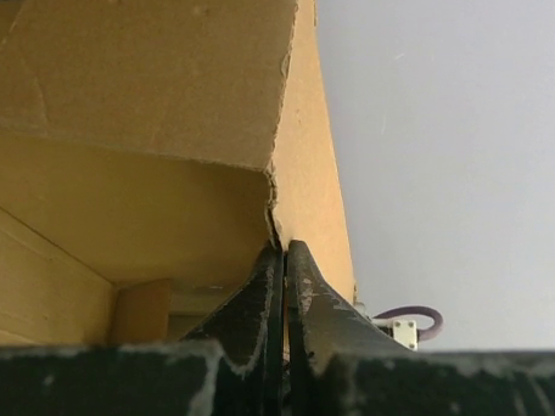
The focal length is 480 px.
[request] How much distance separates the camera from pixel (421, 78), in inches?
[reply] That's 29.5 in.
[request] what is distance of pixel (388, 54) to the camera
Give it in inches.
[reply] 29.9 in or so.
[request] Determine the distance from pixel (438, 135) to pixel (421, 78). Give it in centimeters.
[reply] 9.6 cm or so.
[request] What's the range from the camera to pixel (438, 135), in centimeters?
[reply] 74.8 cm, roughly.
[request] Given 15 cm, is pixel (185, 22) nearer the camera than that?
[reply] Yes.
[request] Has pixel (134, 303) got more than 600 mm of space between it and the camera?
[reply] No.
